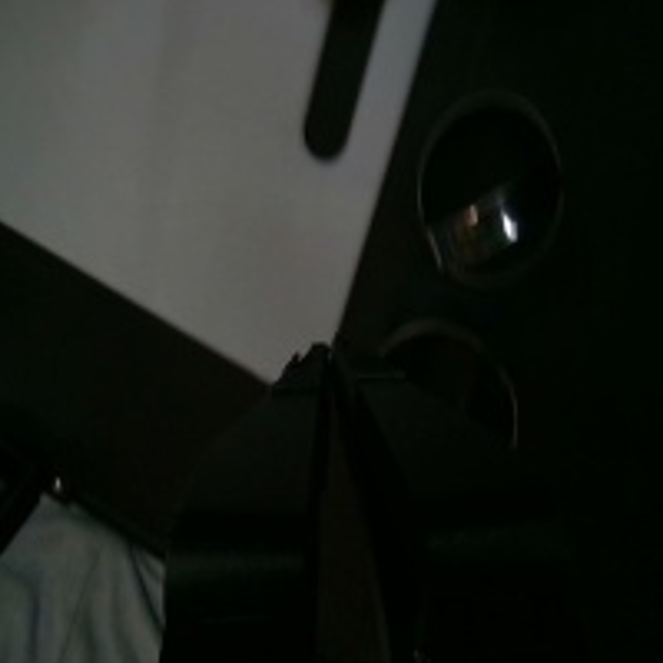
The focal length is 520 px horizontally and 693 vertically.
> What is the depth value of the white mat at pixel (114, 81)? Measure in centimeters.
26.5 centimetres.
> What is the depth value of the spot at (439, 11)? Measure in centimeters.
22.9 centimetres.
> What is the depth value of the spot at (84, 210)? Measure in centimeters.
29.3 centimetres.
> What is the depth value of the spot at (658, 376)? Measure in centimeters.
24.5 centimetres.
> What is the depth value of the spot at (91, 58)? Measure in centimeters.
26.3 centimetres.
> What is the depth value of the spot at (399, 137)? Measure in centimeters.
24.7 centimetres.
> For the spot at (147, 475) and the spot at (243, 485), whose distance to the camera is larger?
The spot at (147, 475).
